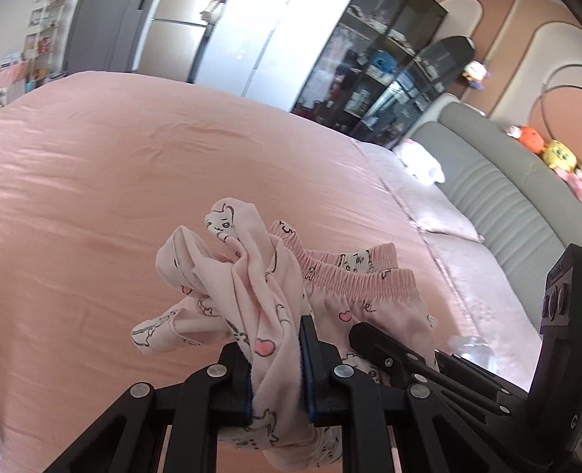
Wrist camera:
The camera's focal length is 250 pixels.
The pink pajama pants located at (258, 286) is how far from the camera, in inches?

4.0

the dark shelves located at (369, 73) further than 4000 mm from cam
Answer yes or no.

no

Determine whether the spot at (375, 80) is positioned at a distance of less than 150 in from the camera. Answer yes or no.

yes

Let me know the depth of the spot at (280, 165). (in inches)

24.3

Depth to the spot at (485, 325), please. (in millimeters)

468

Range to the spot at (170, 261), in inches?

4.5

